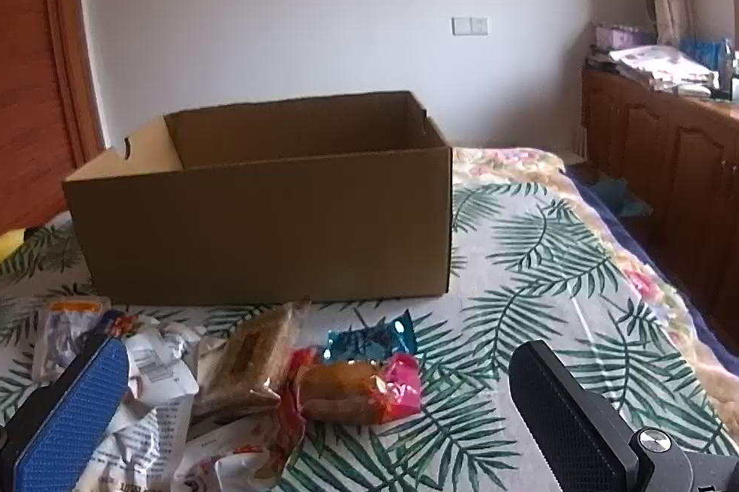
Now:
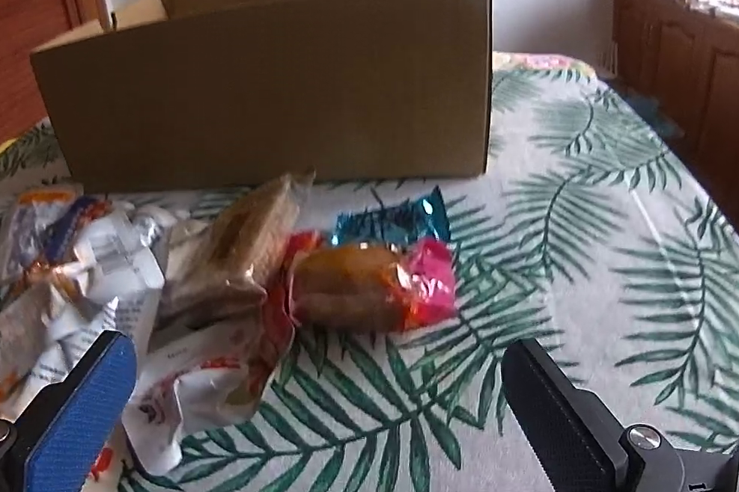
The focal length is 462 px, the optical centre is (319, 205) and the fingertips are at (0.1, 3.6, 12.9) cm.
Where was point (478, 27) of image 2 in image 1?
[441, 181]
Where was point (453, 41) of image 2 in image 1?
[420, 194]
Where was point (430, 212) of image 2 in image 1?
[401, 331]
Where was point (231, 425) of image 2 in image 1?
out of view
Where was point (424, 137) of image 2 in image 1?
[397, 267]
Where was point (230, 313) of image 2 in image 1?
[251, 413]
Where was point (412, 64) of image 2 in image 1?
[387, 213]
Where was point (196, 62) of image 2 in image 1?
[211, 208]
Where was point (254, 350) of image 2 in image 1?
[272, 439]
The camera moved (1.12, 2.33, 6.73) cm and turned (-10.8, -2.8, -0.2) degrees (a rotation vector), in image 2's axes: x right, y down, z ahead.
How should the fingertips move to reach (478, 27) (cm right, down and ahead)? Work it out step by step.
Match in image 1: (441, 181)
Lens distortion: too large to triangulate
Depth ~ 22.8 cm
Right of the camera ~ 8.7 cm
Down from the camera ~ -9.7 cm
From the fingertips = (right, down, depth) - fingertips = (8.7, -9.7, 22.8) - (0.1, 3.6, 12.9) = (8.6, -13.3, 9.9) cm
Between the fingers? no
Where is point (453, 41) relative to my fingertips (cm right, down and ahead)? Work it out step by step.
Match in image 1: (420, 194)
Lens distortion: too large to triangulate
Depth ~ 23.5 cm
Right of the camera ~ 7.4 cm
Down from the camera ~ -9.0 cm
From the fingertips = (right, down, depth) - fingertips = (7.4, -9.0, 23.5) - (0.1, 3.6, 12.9) = (7.3, -12.6, 10.6) cm
Between the fingers? no
